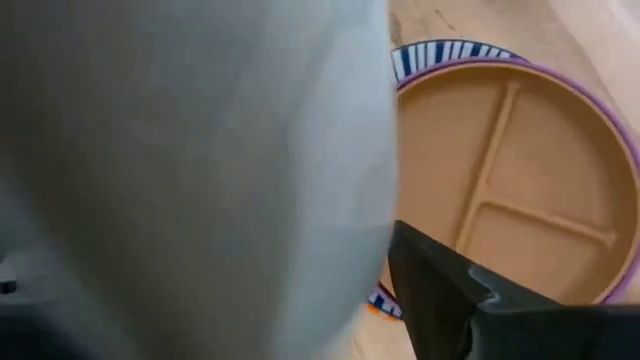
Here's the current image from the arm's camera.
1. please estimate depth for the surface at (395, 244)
Its depth is about 9.5 centimetres.
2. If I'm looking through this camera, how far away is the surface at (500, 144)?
24.9 centimetres or so.
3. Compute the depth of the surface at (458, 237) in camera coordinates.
I'd say 24.7 centimetres.
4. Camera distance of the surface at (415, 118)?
Looks like 24.9 centimetres.
